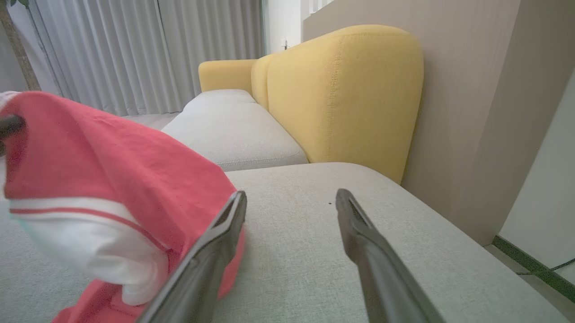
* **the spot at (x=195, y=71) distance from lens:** 3.2 m
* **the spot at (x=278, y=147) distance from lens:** 0.7 m
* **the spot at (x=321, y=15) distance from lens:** 1.3 m
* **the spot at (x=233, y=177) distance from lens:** 0.4 m
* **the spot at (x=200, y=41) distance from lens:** 3.0 m
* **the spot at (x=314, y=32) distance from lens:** 1.4 m
